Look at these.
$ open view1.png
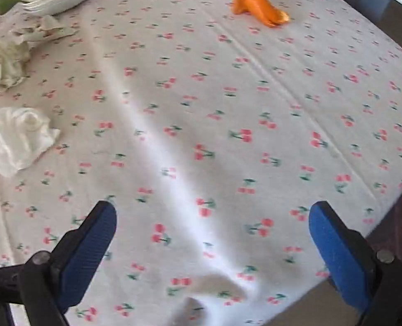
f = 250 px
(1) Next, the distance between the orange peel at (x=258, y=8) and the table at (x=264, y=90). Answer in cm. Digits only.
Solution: 12.2
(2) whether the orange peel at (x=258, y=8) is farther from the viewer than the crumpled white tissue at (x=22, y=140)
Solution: yes
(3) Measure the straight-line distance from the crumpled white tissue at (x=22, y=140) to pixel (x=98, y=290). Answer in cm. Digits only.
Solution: 14.7
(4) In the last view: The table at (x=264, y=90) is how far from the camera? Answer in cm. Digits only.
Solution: 22.3
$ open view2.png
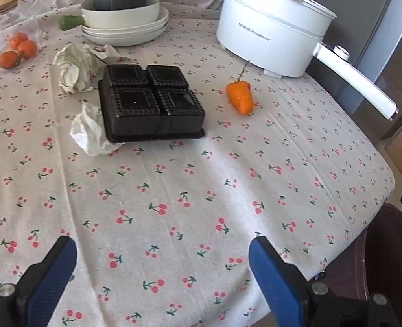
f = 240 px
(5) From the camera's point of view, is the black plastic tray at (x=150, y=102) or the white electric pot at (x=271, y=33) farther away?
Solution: white electric pot
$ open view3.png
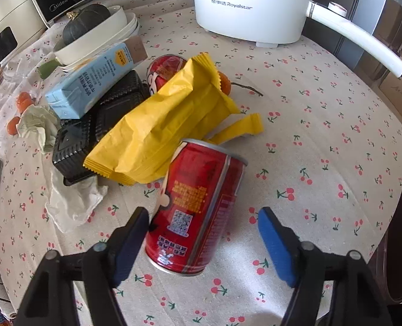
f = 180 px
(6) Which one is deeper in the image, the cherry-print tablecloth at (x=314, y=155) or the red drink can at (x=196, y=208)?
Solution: cherry-print tablecloth
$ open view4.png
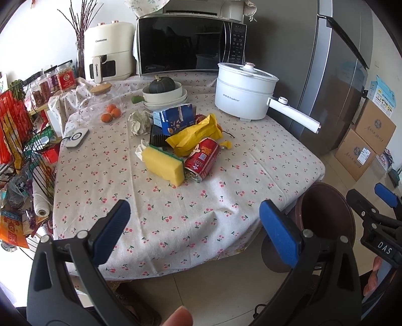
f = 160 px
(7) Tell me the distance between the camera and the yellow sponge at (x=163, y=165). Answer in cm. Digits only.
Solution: 28.1
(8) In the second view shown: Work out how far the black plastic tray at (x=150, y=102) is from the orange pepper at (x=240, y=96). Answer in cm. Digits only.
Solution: 13.7
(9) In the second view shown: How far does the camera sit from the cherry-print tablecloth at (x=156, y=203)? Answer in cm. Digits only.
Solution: 23.3
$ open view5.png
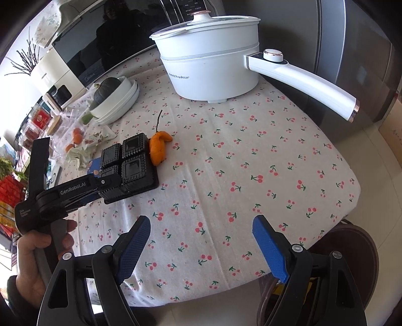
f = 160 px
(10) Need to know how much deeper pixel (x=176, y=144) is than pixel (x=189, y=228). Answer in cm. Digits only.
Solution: 7.6
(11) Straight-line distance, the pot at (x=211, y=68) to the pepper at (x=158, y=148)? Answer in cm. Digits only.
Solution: 17.2
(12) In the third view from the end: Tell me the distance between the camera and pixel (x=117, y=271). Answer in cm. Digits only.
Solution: 6.2
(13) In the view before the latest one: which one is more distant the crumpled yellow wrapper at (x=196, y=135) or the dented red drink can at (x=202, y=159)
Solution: crumpled yellow wrapper
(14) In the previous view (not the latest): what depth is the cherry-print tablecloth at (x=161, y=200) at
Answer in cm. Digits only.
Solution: 28.7
